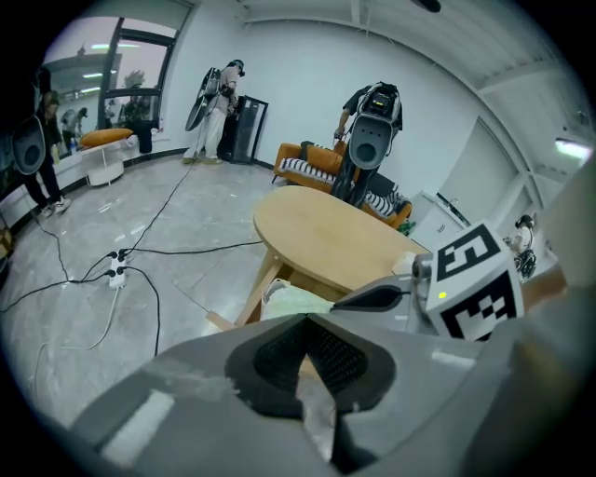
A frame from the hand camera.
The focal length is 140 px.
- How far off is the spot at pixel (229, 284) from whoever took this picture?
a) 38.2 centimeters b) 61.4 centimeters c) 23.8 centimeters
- b
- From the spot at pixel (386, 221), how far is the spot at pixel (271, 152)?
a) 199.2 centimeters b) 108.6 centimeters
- a
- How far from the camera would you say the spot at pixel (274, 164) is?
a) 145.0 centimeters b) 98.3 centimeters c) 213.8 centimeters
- c
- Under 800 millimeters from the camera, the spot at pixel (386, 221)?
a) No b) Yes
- a
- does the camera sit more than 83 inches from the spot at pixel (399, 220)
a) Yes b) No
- b
